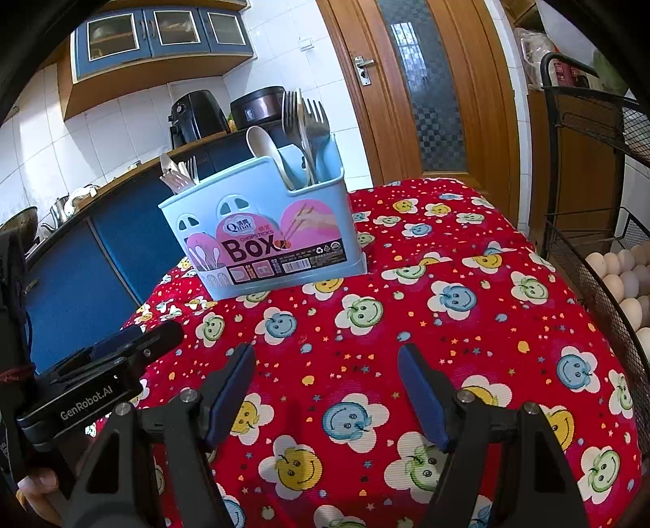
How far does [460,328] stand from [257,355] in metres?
0.16

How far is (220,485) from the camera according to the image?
4.26 inches

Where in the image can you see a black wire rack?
(552, 162)

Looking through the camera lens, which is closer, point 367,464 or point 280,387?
point 367,464

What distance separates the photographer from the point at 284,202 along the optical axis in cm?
19.9

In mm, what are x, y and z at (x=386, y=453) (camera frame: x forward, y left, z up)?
(106, -32, -91)

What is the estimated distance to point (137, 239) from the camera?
53.5 cm

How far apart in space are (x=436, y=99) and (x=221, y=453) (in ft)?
4.71

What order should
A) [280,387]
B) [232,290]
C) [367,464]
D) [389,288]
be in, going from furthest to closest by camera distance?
[232,290], [389,288], [280,387], [367,464]

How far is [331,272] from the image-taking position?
242 millimetres

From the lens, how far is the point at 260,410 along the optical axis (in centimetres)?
15.0

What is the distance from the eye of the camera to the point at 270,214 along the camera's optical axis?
20.5 cm

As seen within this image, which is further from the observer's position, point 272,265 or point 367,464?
point 272,265

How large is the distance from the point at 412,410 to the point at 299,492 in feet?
0.26

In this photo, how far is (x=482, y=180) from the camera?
42.03 inches

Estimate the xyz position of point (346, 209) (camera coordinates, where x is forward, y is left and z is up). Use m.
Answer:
(0.211, -0.018, 0.064)

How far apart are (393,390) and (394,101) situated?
1.35 metres

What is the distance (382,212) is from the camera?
353 millimetres
